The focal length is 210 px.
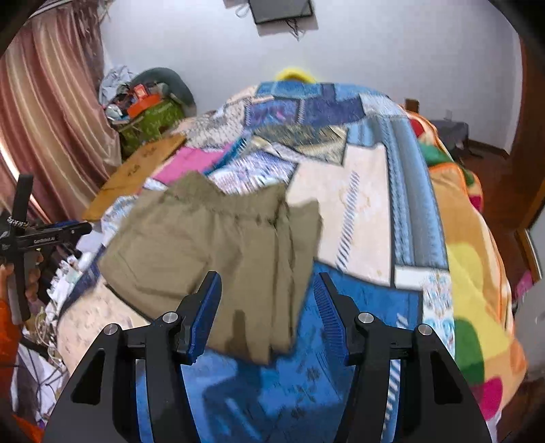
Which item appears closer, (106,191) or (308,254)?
(308,254)

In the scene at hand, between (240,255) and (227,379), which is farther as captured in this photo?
(240,255)

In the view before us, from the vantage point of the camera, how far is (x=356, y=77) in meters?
1.115

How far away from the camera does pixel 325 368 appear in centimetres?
14.2

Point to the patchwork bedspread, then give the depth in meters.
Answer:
(368,204), 0.300 meters

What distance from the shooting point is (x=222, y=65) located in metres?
1.236

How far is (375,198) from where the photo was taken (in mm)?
307

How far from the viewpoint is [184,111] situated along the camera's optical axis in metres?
1.585

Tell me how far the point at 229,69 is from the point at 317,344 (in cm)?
172.4

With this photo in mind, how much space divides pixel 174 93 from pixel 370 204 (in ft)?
5.698

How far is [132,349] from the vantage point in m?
0.057

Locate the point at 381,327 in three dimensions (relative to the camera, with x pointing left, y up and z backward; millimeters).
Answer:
(-42, -37, -62)

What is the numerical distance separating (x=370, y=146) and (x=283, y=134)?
188 mm

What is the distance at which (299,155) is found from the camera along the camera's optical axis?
0.378 metres

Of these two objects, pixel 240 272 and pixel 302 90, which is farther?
pixel 302 90

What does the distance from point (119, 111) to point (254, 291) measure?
6.588 feet

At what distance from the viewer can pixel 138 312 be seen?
17.0 centimetres

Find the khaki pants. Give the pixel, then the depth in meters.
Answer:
(218, 259), 0.194 meters

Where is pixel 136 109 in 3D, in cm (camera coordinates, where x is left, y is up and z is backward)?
(95.8, 86.4, -116.8)
